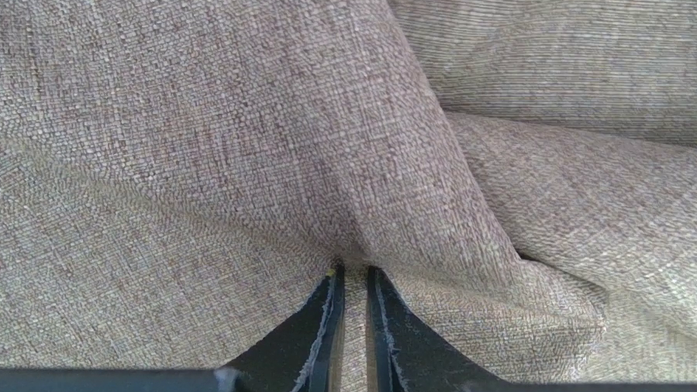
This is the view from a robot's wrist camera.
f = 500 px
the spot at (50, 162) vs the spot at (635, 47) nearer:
The spot at (50, 162).
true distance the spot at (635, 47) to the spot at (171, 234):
15.2 cm.
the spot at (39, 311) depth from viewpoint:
14.1 cm.
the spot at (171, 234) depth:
14.3 cm.
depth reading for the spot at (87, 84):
13.1 cm.
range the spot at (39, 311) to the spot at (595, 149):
16.7 cm.
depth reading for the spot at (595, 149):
14.8 cm.
